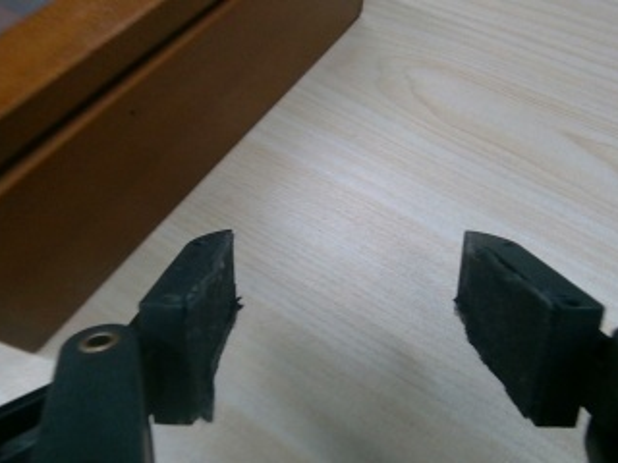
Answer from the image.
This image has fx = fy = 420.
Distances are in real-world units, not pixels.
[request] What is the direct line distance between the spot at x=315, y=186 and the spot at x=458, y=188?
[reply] 5 centimetres
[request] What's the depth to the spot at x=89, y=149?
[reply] 10 centimetres
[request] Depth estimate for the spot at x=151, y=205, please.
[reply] 13 centimetres
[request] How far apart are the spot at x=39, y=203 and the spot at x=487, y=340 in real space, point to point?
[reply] 10 centimetres
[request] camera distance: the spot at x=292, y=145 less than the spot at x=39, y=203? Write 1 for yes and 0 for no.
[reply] 0
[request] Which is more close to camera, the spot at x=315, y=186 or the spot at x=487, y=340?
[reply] the spot at x=487, y=340
